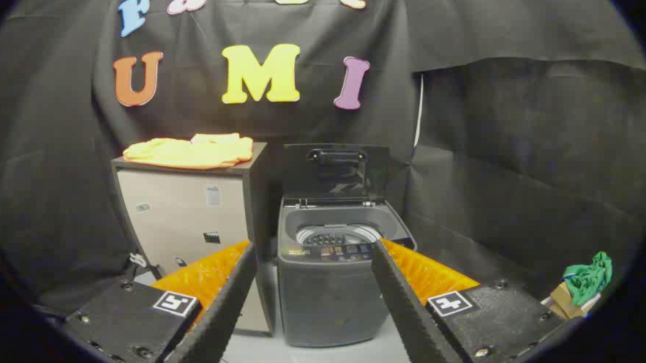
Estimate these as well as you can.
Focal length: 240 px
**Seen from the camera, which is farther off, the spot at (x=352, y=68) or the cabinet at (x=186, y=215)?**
I think the spot at (x=352, y=68).

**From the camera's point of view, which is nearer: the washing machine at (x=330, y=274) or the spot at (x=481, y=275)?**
The washing machine at (x=330, y=274), by the look of it.

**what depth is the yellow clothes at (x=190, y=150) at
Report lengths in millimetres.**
About 524 mm from the camera.

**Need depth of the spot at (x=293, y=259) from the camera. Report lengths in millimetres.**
It's roughly 560 mm from the lens.

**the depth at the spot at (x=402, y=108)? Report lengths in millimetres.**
The camera is 1051 mm from the spot at (x=402, y=108).

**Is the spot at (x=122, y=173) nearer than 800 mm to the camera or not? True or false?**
true

